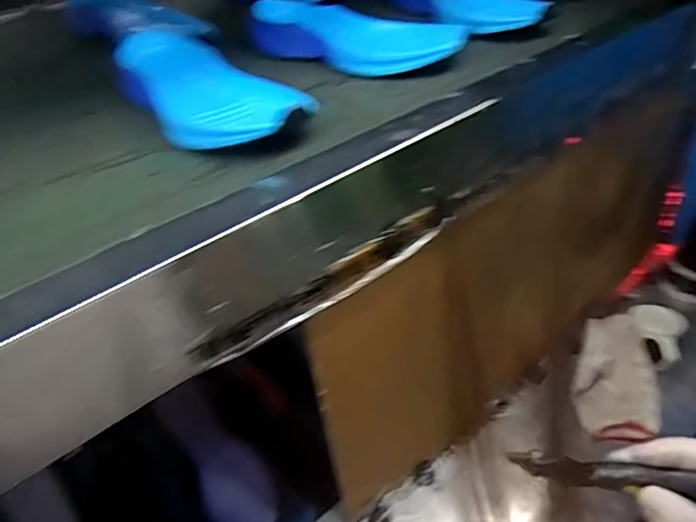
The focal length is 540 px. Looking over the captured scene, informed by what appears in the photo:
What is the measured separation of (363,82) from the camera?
524 mm

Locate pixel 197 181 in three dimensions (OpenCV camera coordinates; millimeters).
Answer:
(-111, -59, 400)

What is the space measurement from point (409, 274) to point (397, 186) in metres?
0.140

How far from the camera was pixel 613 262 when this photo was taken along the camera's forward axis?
2.562 ft

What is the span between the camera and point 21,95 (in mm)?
657

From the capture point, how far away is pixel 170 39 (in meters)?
0.527

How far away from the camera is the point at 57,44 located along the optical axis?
0.660 metres

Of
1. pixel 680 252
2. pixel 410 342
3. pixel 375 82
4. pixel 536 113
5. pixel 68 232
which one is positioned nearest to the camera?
pixel 68 232

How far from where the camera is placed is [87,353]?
65.1cm

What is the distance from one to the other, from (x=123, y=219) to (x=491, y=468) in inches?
19.72

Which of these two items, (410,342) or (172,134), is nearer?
(172,134)

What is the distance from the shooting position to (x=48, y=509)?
608 millimetres

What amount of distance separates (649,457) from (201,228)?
30.3 centimetres

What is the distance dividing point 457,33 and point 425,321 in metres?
0.378

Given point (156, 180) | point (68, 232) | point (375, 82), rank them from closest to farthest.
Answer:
point (68, 232), point (156, 180), point (375, 82)

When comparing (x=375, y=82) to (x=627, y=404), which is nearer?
(x=375, y=82)

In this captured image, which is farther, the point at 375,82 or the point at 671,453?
the point at 375,82

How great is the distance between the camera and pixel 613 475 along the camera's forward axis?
30.5 centimetres

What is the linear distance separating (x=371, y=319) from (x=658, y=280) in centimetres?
46.6

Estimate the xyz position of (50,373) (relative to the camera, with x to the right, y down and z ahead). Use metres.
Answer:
(-0.331, 0.125, 0.616)

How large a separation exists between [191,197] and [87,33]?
16.52 inches

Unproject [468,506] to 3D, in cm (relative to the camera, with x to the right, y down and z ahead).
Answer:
(13.7, 27.6, 60.7)

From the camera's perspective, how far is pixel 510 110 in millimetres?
592
